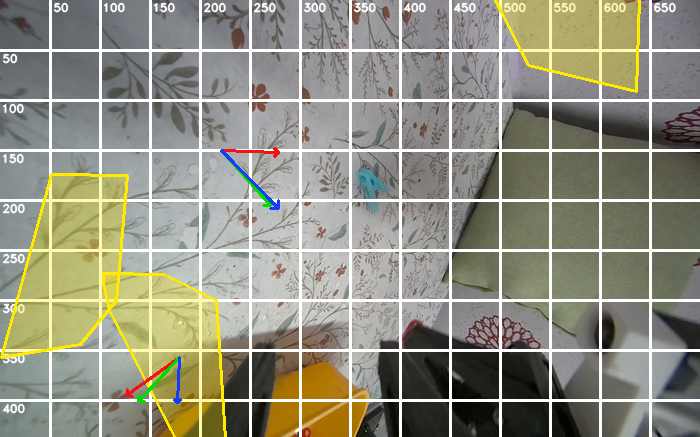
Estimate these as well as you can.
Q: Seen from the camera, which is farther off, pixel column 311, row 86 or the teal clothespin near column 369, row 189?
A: The teal clothespin near column 369, row 189.
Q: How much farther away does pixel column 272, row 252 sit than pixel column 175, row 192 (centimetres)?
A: 6.4 cm.
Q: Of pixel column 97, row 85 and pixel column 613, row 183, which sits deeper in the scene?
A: Pixel column 613, row 183.
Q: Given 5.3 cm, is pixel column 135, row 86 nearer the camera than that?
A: No.
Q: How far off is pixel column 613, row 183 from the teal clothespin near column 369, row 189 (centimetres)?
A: 53.8 cm.
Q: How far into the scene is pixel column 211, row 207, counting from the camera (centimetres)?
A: 16.4 cm.
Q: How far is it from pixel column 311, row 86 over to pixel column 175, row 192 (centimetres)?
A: 11.9 cm.
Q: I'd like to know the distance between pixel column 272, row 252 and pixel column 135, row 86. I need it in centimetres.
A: 13.4 cm.
